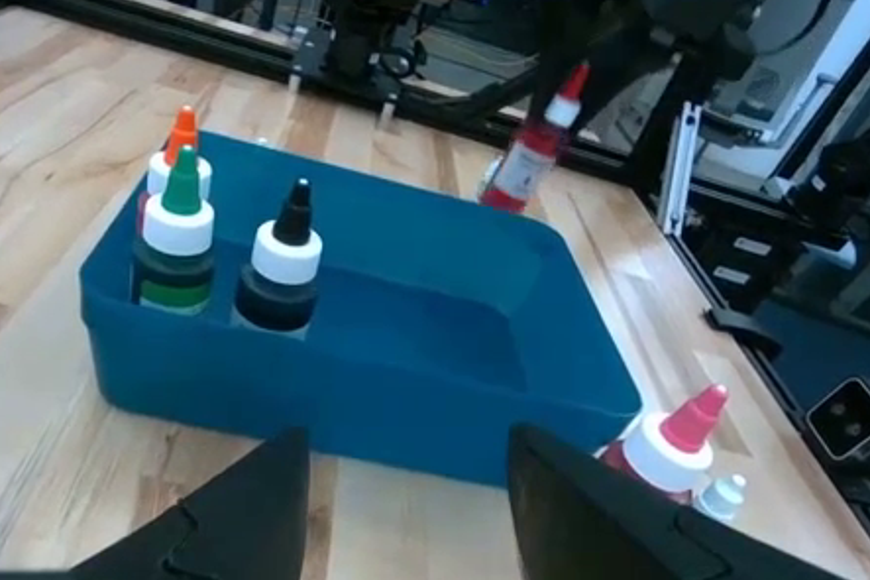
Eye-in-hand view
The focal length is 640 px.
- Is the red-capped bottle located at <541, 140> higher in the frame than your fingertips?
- Yes.
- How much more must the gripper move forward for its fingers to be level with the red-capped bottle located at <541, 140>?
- Still 15.1 in.
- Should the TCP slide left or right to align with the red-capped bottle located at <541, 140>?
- I'd say right.
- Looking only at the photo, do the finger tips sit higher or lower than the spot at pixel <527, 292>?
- The finger tips are lower in the photo.
